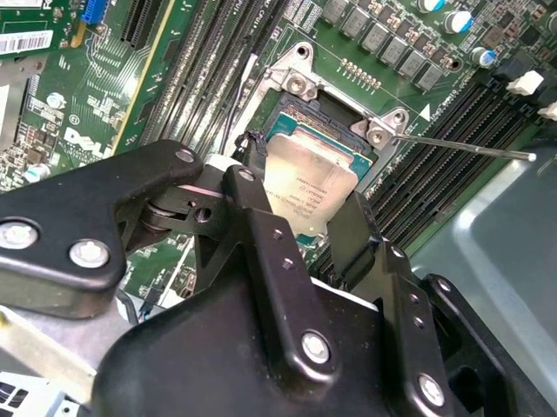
The camera sees the point at (400, 31) at a depth of 15.0 centimetres.
A string stretched from the point at (553, 318) to the point at (82, 42) would measure 22.8 centimetres.
The photo places the point at (82, 42) at a depth of 15.7 centimetres.
Of the point at (225, 89) and the point at (436, 359), the more remote from the camera is the point at (225, 89).
A string stretched from the point at (285, 165) to the point at (436, 359) would measure 9.4 centimetres.
Measured from the camera, the point at (47, 185) is 7.1 centimetres away.
The range from the camera to the point at (553, 318) is 12.7 centimetres.
